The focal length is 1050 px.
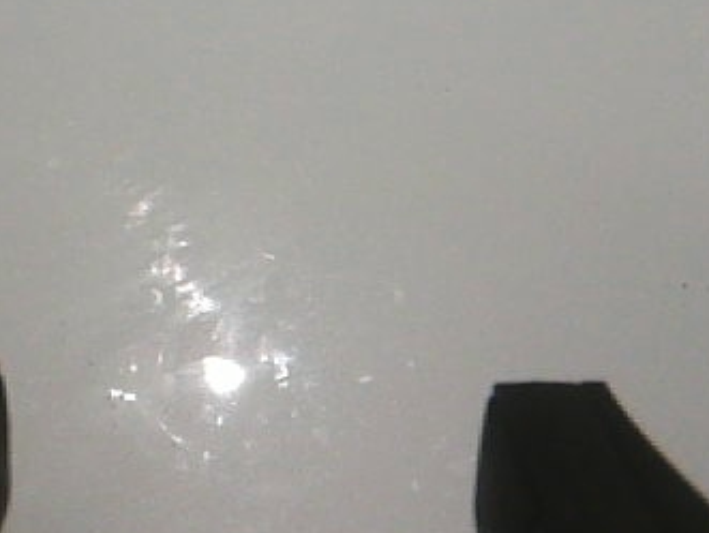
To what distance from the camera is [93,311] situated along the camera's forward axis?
40.9cm

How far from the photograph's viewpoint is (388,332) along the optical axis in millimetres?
411

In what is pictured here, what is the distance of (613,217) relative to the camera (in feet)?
1.485

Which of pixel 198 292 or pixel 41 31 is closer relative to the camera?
pixel 198 292

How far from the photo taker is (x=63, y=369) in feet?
1.289

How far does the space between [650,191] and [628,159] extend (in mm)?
20

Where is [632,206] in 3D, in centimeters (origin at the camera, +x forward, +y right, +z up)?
(45.6, 11.7, 2.6)

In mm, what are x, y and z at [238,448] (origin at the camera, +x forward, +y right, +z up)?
(379, -42, -65)

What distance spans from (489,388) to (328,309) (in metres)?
0.068

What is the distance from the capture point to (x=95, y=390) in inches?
15.31

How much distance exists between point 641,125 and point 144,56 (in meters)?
0.233

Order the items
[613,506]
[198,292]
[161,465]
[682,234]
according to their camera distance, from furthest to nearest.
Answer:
[682,234] → [198,292] → [161,465] → [613,506]

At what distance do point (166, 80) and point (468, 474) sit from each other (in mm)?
232

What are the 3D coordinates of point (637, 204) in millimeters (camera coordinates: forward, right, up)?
(457, 119, 27)

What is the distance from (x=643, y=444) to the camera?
103 millimetres

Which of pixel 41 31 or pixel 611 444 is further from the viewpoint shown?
pixel 41 31

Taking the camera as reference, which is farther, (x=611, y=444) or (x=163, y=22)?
(x=163, y=22)

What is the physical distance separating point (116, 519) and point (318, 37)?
0.844 ft

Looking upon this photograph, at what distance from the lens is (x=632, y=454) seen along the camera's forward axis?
101mm

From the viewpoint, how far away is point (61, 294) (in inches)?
16.25

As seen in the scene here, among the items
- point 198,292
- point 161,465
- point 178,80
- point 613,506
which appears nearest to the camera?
point 613,506

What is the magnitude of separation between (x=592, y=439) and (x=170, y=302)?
32.5 centimetres

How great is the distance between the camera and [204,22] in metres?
0.513
